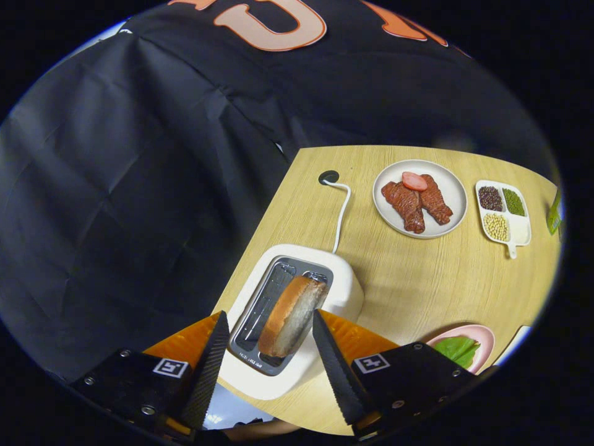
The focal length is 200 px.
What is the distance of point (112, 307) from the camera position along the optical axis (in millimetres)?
447

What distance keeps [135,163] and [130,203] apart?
0.17 m

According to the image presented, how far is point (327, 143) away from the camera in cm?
80.1

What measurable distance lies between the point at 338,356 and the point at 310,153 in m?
0.65

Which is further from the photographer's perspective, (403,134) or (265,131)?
(265,131)

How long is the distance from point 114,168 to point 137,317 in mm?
659

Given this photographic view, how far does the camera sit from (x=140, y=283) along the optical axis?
0.56 metres

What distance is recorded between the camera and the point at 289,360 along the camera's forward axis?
0.512ft

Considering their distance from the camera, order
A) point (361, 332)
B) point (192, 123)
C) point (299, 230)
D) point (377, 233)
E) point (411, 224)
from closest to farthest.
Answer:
point (361, 332) < point (411, 224) < point (377, 233) < point (299, 230) < point (192, 123)

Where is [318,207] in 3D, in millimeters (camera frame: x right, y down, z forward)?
(52, -44, 488)

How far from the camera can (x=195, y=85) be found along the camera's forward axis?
0.56m

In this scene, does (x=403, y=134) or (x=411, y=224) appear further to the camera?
(x=403, y=134)

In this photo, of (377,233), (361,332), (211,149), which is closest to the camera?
(361,332)

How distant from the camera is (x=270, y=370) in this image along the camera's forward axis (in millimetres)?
156

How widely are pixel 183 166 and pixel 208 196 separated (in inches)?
7.10

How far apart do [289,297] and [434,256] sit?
11.75 inches

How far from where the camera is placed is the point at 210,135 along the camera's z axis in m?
0.71

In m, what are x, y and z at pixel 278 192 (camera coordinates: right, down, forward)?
(-0.054, -0.101, 0.588)

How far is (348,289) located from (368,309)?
165 millimetres

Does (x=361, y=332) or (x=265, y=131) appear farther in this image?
(x=265, y=131)

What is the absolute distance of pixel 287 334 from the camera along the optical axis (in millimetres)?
138

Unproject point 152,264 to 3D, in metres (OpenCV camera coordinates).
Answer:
(-0.532, 0.174, 0.602)

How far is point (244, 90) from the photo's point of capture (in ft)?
2.10
